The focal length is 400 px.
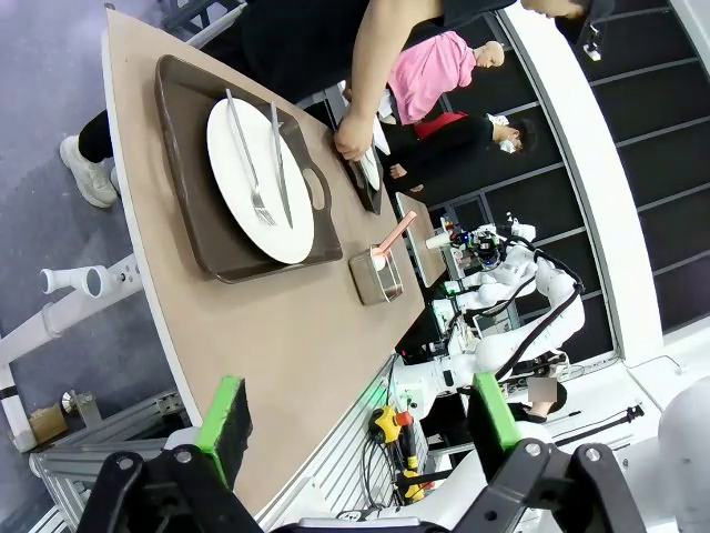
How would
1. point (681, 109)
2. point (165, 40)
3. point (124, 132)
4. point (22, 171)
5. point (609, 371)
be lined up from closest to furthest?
1. point (124, 132)
2. point (165, 40)
3. point (22, 171)
4. point (681, 109)
5. point (609, 371)

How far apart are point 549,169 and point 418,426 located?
4.259 meters

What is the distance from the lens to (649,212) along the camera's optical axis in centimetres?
393.5

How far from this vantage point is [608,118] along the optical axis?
3829mm

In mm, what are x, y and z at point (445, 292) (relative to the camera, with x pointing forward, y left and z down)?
(2749, -632, 139)

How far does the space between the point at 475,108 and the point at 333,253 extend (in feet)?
14.831

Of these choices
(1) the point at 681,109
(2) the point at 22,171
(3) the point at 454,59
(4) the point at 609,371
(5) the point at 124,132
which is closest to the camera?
(5) the point at 124,132

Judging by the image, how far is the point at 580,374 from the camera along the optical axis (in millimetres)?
4665

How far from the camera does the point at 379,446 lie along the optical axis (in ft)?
3.344

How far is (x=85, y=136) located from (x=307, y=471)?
116.1 cm

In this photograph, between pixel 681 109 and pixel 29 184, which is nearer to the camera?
pixel 29 184

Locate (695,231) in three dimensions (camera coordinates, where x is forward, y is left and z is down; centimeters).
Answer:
(374.0, -427.1, -51.4)

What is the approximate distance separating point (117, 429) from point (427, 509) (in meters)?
0.806

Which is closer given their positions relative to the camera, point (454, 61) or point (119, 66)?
point (119, 66)

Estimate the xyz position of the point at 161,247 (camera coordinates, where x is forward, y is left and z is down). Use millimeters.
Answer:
(360, 187, -25)

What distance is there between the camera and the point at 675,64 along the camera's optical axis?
3281 mm

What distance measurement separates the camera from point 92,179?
3.691 ft

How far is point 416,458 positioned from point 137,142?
1143mm

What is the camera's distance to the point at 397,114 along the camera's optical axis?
2.462 metres

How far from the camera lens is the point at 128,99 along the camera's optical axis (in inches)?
13.95

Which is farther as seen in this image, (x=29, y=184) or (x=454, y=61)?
(x=454, y=61)

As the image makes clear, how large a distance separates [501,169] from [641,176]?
5.921ft

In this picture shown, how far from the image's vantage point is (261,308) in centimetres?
48.8
